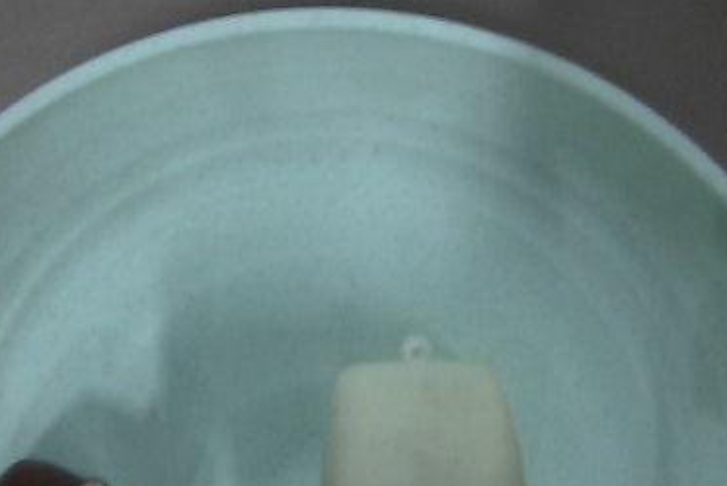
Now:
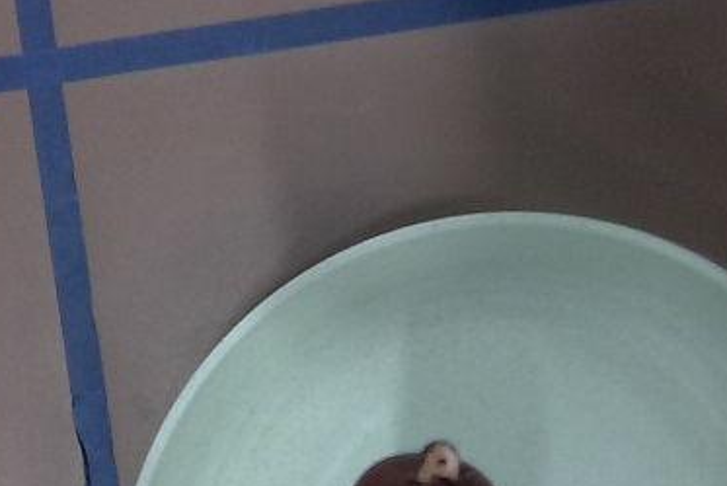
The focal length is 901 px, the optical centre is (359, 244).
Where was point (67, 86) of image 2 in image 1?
out of view
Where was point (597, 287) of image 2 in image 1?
[535, 159]
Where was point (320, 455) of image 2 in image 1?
[125, 314]
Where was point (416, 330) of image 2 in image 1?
[281, 172]
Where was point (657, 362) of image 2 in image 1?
[595, 275]
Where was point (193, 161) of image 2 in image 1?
out of view
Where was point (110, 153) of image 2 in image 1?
out of view
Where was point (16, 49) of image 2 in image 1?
out of view
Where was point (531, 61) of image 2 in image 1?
out of view
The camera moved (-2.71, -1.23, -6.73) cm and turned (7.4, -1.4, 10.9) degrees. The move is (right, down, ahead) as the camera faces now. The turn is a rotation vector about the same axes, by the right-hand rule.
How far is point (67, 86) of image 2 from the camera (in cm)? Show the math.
Match in image 1: out of view, so can't triangulate
Estimated depth ≈ 25.2 cm
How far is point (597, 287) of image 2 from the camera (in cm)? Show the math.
Match in image 1: (535, 159)
Lens distortion: small
Without the rotation = (535, 159) rotated by (-7.4, 1.4, -10.9) degrees = (548, 241)
Parallax in x = 548 - 597 = -49 px
Pixels from centre = 548 - 359 = 189 px
Depth = (focal length × move right - pixels from centre × move ahead) / parallax = (901 × (-2.71) - 189 × (-6.73)) / (-49) = (-2441.71 - (-1271.97)) / (-49) = -1169.74 / (-49) = 23.9 cm
